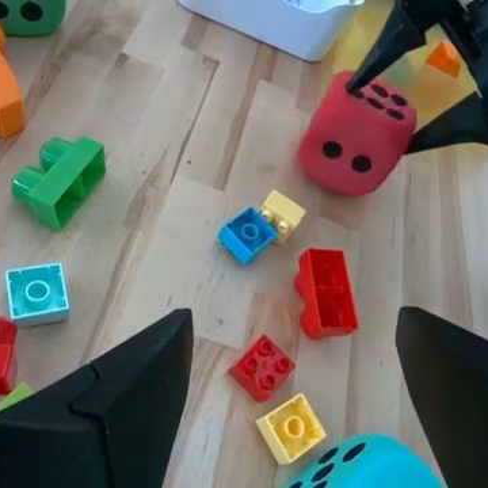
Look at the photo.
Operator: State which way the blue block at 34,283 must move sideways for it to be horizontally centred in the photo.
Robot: right
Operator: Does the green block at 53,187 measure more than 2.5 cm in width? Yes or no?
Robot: yes
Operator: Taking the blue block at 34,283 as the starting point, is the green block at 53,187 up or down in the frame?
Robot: up
